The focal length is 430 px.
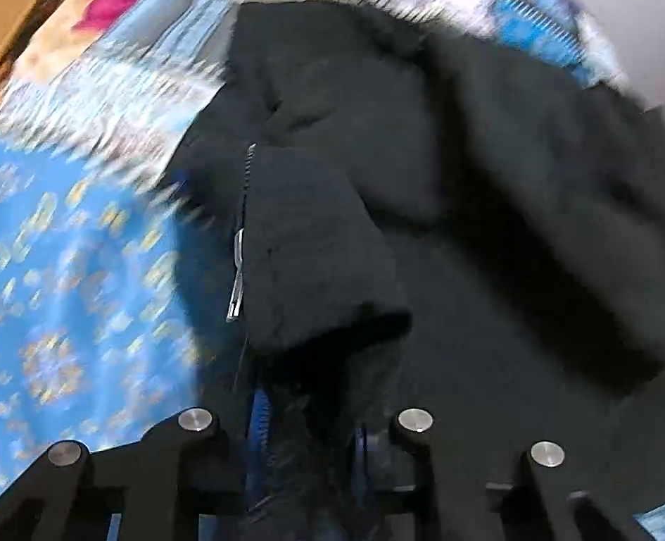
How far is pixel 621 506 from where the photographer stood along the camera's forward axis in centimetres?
5.3

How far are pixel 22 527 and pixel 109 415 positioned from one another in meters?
0.12

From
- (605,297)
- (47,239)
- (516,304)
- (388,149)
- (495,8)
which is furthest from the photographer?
(495,8)

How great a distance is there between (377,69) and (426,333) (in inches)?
8.35

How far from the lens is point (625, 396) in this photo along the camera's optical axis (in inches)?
8.29

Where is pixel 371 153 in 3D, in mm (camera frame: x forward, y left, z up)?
(248, -23, 68)

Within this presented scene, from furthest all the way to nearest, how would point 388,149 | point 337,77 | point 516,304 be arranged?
point 337,77, point 388,149, point 516,304

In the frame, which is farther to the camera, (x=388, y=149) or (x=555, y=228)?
(x=388, y=149)

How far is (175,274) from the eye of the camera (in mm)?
198

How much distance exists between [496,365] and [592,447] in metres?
0.08

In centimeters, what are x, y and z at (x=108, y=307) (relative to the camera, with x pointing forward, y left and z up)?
(17.5, 10.0, -1.8)

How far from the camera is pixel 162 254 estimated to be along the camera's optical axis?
0.20m

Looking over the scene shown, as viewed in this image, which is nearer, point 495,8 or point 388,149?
point 388,149

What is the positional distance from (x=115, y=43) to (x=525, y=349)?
368 mm

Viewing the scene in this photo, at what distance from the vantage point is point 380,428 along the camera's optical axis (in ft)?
0.27

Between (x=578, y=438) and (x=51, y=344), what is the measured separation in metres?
0.26

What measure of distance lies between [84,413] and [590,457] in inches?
9.84

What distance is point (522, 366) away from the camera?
209 millimetres

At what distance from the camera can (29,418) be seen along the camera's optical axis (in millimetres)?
146

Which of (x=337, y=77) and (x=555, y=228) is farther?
(x=337, y=77)

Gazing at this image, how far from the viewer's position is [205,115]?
249 mm

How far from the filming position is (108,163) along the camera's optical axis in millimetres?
190

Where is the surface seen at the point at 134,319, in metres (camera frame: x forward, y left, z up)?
(0.180, 0.089, -0.024)
